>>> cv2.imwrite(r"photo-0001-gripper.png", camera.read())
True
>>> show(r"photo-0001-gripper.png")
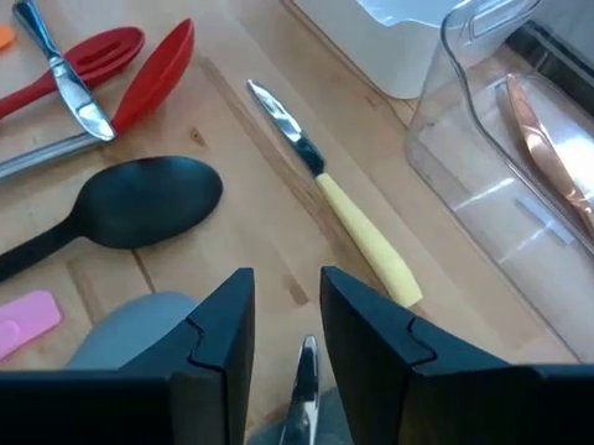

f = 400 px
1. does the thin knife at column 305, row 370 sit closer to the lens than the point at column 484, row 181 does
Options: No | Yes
Yes
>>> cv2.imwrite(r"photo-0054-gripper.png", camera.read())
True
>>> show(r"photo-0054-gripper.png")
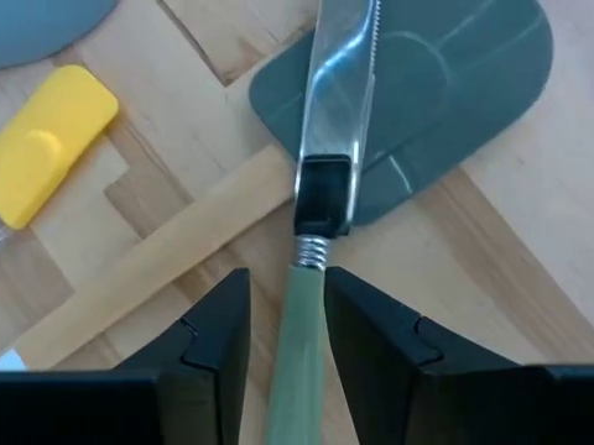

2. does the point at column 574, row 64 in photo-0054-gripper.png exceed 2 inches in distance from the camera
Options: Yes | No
Yes
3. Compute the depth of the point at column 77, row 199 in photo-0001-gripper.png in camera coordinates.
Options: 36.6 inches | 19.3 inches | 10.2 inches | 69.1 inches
10.2 inches
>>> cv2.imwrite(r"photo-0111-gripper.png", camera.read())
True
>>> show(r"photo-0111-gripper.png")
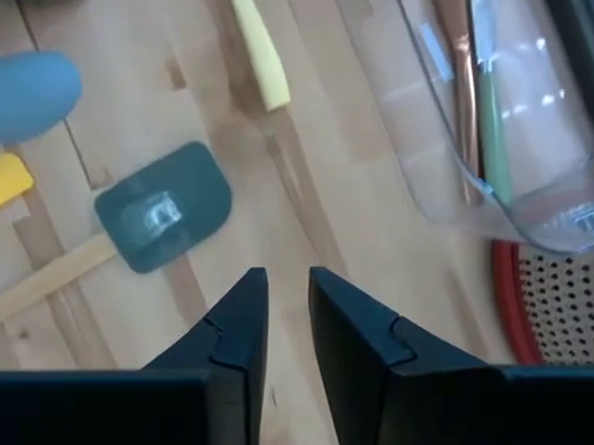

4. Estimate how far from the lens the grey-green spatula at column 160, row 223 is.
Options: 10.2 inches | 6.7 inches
10.2 inches
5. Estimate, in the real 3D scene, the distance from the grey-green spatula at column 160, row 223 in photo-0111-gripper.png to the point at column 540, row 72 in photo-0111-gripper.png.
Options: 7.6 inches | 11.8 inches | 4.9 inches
11.8 inches
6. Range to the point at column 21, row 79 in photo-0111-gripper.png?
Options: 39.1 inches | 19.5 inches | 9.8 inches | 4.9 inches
9.8 inches
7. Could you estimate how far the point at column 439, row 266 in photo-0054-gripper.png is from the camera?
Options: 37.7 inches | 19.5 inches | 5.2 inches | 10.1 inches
5.2 inches
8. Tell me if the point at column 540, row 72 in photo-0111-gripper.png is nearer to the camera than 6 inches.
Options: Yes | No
No
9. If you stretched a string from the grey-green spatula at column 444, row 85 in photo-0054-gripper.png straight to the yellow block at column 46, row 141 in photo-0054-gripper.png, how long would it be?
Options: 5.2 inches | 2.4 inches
5.2 inches
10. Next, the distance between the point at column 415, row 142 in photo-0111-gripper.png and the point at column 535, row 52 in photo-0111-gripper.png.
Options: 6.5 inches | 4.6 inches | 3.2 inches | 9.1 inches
4.6 inches
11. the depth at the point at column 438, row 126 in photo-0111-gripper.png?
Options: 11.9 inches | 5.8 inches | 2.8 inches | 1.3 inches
11.9 inches
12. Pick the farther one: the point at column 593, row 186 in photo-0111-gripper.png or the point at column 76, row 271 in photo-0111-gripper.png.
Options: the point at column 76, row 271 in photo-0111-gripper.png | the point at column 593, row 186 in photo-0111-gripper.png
the point at column 593, row 186 in photo-0111-gripper.png
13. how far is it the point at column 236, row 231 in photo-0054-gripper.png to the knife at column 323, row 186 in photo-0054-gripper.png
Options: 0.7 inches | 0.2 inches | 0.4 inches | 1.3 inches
1.3 inches
